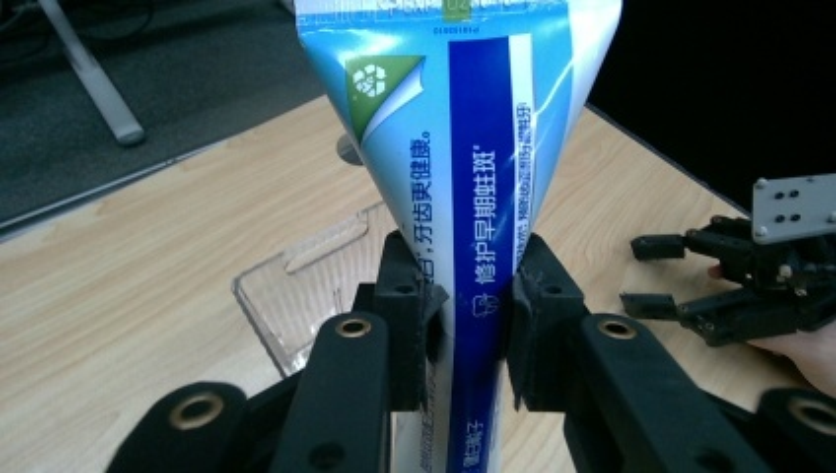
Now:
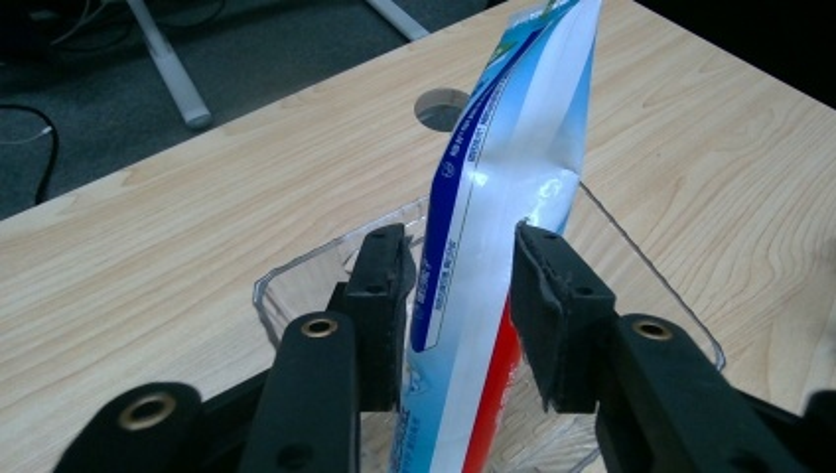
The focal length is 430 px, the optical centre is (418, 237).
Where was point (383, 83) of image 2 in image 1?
[311, 126]
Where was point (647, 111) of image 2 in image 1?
hidden
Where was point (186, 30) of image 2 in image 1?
[111, 43]
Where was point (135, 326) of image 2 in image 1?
[120, 325]
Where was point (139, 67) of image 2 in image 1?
[60, 81]
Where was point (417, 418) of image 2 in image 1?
hidden
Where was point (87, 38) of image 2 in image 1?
out of view
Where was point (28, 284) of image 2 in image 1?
[25, 298]
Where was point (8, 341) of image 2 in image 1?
[15, 342]
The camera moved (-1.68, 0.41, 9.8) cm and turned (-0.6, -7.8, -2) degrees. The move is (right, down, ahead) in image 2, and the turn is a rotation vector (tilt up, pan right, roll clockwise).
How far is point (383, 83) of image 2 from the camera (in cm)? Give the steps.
Match in image 1: (311, 126)
Lens distortion: small
Without the rotation = (311, 126) rotated by (0.6, 7.8, 2) degrees = (375, 121)
Parallax in y = 121 − 83 = 38 px
Pixels from centre = 121 − 237 = -116 px
Depth = (focal length × move down − pixels from centre × move ahead) ÷ parallax = (430 × 0.41 − (-116) × 9.8) ÷ 38 = (176.3 − (-1136.8)) ÷ 38 = 1313.1 ÷ 38 = 34.6 cm
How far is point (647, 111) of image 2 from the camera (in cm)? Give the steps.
Match in image 1: hidden, so can't triangulate
Estimated depth ≈ 33.4 cm
